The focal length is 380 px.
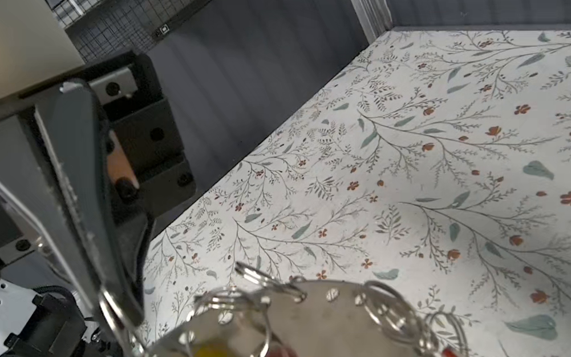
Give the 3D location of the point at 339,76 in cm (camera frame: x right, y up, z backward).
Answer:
(10.6, 19.4, -79.2)

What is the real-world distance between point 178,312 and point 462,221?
0.383 meters

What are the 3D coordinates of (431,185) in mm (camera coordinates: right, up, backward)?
(168, -8, -460)

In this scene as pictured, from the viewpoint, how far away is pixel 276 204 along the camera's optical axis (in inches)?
23.45

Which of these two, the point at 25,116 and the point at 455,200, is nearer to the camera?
the point at 25,116

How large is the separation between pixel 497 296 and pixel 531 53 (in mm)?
347

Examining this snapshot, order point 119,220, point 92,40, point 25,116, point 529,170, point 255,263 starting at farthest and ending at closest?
point 92,40 > point 255,263 > point 529,170 > point 119,220 > point 25,116

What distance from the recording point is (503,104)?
0.490 metres

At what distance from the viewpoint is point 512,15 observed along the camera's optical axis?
625mm

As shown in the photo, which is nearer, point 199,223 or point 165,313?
point 165,313

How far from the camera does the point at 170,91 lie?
730 mm

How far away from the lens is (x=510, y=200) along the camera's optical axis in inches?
15.46

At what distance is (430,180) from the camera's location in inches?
18.34

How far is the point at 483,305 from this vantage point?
1.102ft

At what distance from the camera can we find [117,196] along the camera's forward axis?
6.01 inches

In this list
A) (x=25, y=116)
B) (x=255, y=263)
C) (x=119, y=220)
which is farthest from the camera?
(x=255, y=263)

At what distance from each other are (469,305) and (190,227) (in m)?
0.477

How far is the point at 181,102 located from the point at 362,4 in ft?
1.437

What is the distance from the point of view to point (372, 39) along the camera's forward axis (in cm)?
87.5

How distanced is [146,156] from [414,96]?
51.3 cm

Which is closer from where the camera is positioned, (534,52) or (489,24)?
(534,52)

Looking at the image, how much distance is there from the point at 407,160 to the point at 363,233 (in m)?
0.116

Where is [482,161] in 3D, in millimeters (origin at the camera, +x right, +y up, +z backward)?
(220, 18, -446)
